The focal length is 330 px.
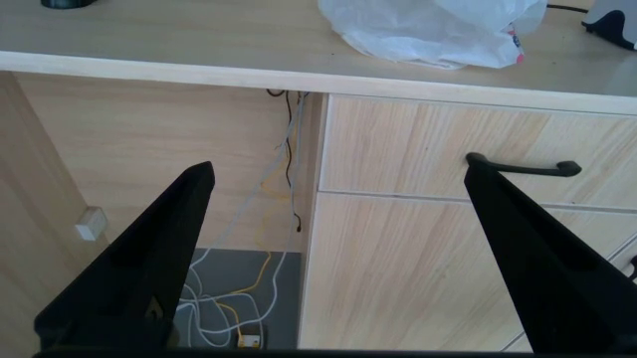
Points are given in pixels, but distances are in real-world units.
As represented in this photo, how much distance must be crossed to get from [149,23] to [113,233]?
106.6 centimetres

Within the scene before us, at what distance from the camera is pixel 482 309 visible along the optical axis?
601 mm

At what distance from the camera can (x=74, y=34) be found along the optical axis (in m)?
0.33

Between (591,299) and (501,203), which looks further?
(501,203)

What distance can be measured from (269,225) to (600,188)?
95.0cm

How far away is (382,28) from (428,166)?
15.2 centimetres

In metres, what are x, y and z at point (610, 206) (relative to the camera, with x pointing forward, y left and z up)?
(0.411, -0.371, -0.026)

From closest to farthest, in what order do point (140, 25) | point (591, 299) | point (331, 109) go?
point (591, 299) < point (331, 109) < point (140, 25)

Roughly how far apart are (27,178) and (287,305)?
83.3 cm

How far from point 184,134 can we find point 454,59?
778mm

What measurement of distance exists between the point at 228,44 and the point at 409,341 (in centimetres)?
66.6

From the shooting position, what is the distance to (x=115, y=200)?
108.5 centimetres

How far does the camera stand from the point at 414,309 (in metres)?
0.60

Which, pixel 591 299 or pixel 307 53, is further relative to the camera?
pixel 307 53

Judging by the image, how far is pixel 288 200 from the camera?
1.09 m

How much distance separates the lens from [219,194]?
106.6cm

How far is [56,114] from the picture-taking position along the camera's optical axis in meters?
0.86

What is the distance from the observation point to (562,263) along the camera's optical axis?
3.24 inches

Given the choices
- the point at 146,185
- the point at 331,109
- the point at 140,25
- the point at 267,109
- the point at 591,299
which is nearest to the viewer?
the point at 591,299

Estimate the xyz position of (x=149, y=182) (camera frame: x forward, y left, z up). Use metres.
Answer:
(1.028, 0.529, 0.009)

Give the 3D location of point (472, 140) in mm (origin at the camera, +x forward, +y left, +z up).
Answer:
(336, -160, 46)

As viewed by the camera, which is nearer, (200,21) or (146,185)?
(200,21)

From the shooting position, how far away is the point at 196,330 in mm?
1063
